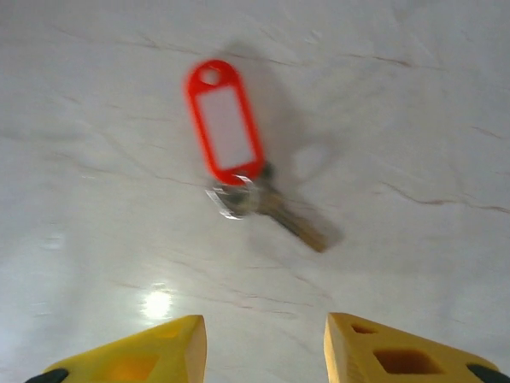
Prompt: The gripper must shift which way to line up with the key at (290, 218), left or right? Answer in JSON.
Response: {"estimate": "right"}

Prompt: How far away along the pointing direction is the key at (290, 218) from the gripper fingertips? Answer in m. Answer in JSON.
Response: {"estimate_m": 0.052}

